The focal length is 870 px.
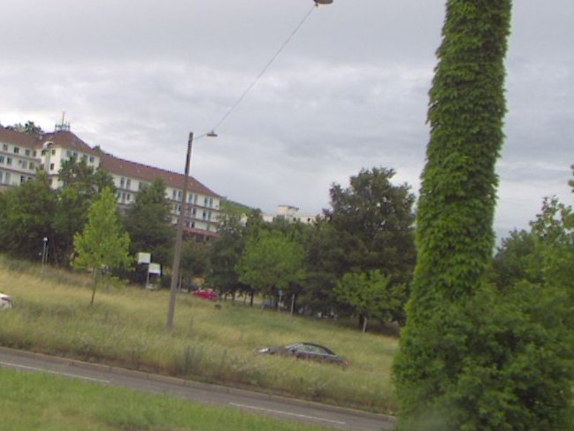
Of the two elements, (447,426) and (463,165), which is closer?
(447,426)

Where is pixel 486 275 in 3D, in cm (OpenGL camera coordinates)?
(287, -88, -1346)

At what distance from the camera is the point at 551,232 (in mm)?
31967

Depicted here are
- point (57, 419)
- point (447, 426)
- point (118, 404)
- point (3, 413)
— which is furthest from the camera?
point (118, 404)

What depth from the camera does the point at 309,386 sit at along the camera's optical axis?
26.5 metres

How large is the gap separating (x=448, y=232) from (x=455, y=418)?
2.63 m

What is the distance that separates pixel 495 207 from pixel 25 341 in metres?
16.1

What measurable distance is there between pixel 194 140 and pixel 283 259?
25647 millimetres

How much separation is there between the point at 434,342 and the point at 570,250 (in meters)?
22.8

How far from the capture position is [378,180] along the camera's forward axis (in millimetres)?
82212

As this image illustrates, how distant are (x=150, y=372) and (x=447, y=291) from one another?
13.9 metres

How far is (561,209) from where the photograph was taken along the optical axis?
113 ft

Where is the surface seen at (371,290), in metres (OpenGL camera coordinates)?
(6.58, -5.98, -72.69)

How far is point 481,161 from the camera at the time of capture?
13.4 metres

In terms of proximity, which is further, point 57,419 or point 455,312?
point 455,312

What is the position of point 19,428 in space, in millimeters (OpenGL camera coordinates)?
(-2464, -1897, -7718)

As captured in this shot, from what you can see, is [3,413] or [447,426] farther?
[447,426]

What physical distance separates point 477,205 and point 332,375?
1516 centimetres

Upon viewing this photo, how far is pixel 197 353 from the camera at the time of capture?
87.9 ft

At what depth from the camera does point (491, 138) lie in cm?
1353

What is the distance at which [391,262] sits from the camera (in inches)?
3148

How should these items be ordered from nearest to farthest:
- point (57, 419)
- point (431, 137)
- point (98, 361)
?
point (57, 419), point (431, 137), point (98, 361)

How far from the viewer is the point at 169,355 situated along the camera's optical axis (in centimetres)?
2662
